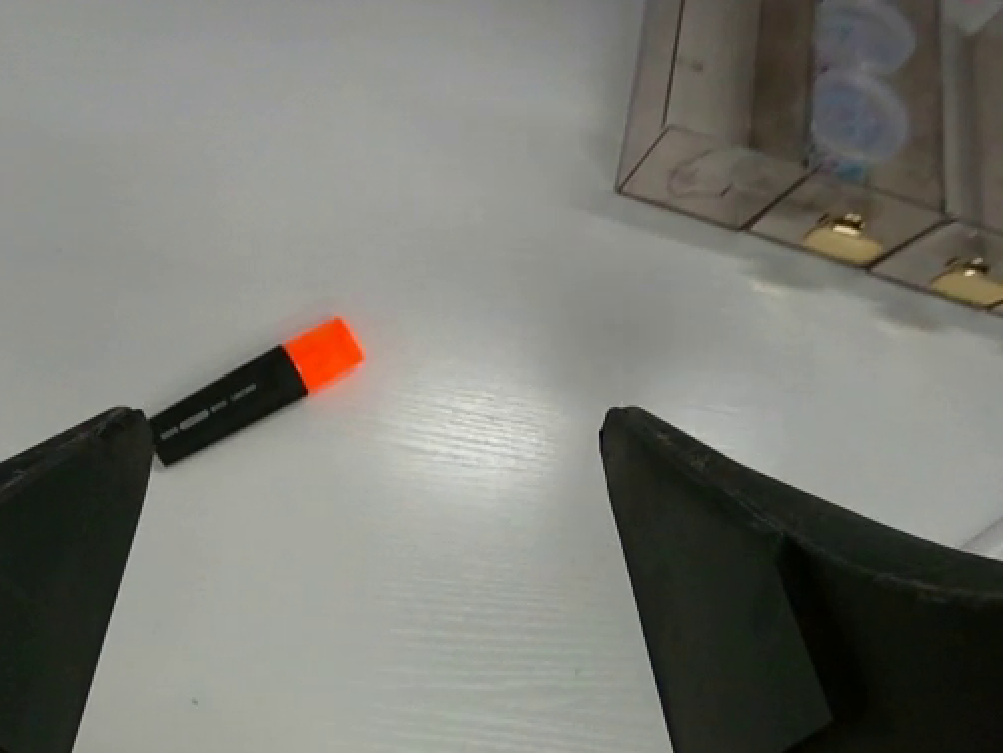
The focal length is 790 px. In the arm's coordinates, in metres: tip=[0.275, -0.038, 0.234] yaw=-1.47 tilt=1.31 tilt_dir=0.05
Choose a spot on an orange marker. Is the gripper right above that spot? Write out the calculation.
Orange marker: pixel (255, 391)
Spot straight below the gripper: (307, 571)
Offset right in the picture ~ -0.027 m
Offset up in the picture ~ 0.076 m
Picture right, in the arm's axes = (cos(yaw), sin(yaw)) = (cos(-1.47), sin(-1.47)) = (0.101, -0.995)
Picture up, in the arm's axes = (-sin(yaw), cos(yaw)) = (0.995, 0.101)
Move = offset right * picture right + offset up * picture up = -0.027 * (0.101, -0.995) + 0.076 * (0.995, 0.101) = (0.073, 0.035) m
Goal = tip + move = (0.275, -0.038) + (0.073, 0.035) = (0.348, -0.003) m
Distance to move = sqrt(0.073**2 + 0.035**2) = 0.081 m
Lined up (within 0.02 m)? 0.081 >= 0.02, so no
